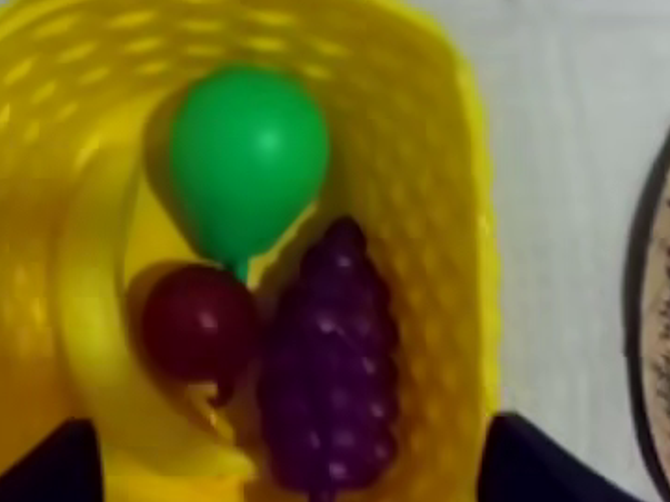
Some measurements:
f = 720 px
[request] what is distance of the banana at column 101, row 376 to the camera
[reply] 294 mm
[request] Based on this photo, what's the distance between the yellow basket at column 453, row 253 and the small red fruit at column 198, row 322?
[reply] 104 mm
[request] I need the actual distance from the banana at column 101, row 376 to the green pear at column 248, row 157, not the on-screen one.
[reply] 114 mm
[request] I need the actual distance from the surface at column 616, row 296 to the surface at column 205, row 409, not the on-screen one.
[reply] 209 mm
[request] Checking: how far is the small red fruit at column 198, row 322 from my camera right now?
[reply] 281 mm
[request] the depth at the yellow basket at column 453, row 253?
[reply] 248 mm
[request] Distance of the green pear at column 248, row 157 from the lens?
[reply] 271 mm
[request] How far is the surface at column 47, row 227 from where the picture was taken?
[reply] 283 mm
